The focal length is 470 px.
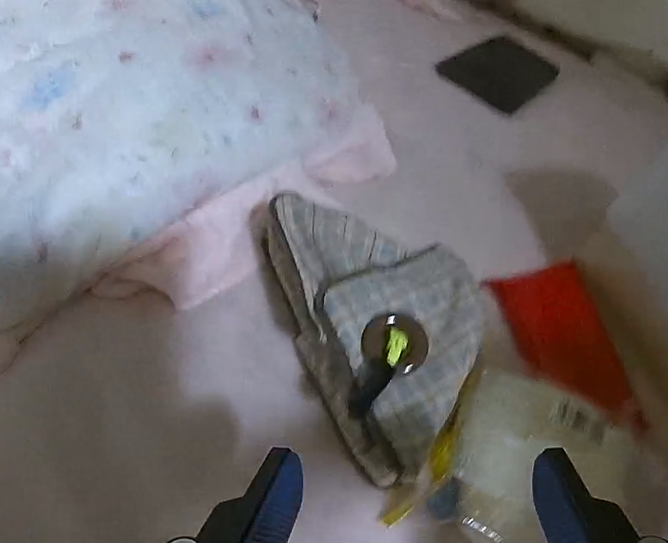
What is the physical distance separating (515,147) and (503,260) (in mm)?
128

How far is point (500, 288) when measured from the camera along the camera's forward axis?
0.765 ft

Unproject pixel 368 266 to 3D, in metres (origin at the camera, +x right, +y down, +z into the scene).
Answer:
(0.014, -0.002, 0.185)

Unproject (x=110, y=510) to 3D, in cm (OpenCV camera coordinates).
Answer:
(-8.7, 8.3, 14.4)

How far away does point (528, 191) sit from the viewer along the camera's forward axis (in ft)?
0.994

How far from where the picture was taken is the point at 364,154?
0.279 metres

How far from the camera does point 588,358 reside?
0.212 metres

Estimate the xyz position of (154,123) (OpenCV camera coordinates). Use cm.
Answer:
(-8.4, -6.9, 19.8)

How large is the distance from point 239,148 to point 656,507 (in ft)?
0.906

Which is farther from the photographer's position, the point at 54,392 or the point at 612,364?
the point at 612,364

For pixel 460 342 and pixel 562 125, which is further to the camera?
pixel 562 125

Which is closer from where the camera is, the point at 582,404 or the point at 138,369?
the point at 582,404

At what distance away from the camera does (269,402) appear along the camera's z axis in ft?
0.607

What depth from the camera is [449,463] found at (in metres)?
0.154

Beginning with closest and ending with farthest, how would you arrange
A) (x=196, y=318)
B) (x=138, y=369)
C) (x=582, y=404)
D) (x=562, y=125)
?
1. (x=582, y=404)
2. (x=138, y=369)
3. (x=196, y=318)
4. (x=562, y=125)

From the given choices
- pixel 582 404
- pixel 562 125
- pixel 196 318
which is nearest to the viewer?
pixel 582 404

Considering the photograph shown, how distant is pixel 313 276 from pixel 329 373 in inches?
1.50

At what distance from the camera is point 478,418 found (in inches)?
6.30

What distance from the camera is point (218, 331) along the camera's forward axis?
0.201m

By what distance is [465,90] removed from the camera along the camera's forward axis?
0.374 meters

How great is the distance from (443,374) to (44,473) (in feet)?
0.530

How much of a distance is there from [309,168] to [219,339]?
0.359 ft

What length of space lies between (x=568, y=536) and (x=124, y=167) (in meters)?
0.205
